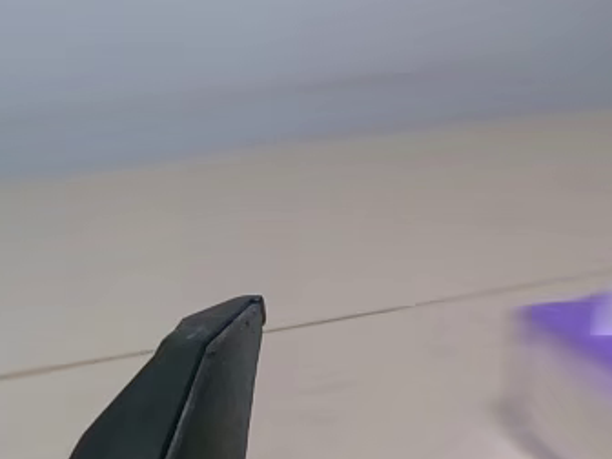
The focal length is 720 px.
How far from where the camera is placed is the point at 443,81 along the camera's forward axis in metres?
1.268

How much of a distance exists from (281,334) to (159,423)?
0.377m

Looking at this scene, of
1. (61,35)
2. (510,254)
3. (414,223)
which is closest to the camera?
(510,254)

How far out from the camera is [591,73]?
1285 millimetres

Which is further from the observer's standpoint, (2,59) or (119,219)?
(2,59)

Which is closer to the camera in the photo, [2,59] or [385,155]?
[385,155]

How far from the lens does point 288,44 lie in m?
1.234

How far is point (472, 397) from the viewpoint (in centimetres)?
35.5

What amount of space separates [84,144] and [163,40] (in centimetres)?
21.6

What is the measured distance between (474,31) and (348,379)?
3.265 ft

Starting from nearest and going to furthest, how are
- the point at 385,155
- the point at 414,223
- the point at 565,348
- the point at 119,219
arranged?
1. the point at 565,348
2. the point at 414,223
3. the point at 119,219
4. the point at 385,155

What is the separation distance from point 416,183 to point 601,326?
529 millimetres

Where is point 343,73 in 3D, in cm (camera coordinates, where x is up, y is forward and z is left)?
(26.6, 125.2, -6.7)

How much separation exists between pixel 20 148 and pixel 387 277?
0.911 m

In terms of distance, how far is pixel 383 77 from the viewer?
1258 millimetres

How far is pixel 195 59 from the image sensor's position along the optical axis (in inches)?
48.54

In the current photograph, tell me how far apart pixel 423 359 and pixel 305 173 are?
0.527m

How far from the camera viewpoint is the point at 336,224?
67.7 cm

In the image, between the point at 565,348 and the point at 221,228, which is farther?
the point at 221,228

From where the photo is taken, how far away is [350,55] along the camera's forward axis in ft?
4.083

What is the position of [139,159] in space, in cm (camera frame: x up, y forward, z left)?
(11.6, 127.2, 27.5)

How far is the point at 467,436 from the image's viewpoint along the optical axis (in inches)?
12.75

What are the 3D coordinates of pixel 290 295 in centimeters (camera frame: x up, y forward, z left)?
(-4.8, 52.1, 1.0)
